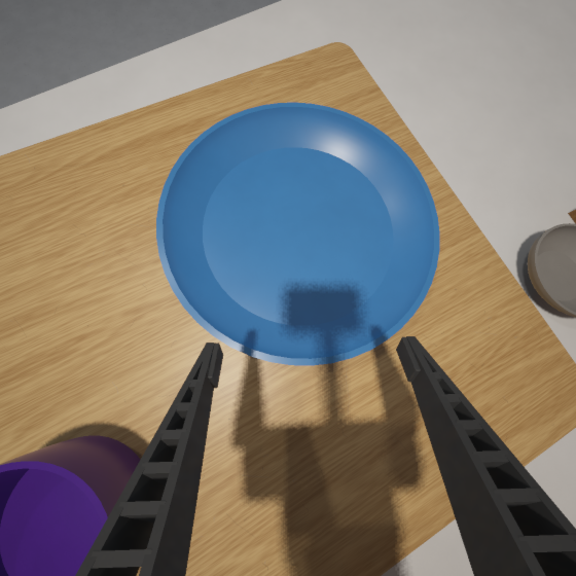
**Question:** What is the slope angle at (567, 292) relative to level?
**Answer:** 0 degrees

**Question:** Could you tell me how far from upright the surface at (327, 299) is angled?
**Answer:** 90 degrees

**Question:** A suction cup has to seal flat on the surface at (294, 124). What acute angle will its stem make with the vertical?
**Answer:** 38 degrees

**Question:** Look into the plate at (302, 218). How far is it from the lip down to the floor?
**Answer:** 0.02 m

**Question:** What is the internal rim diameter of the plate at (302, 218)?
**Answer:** 0.21 m

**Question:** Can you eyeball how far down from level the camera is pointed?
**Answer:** 77 degrees

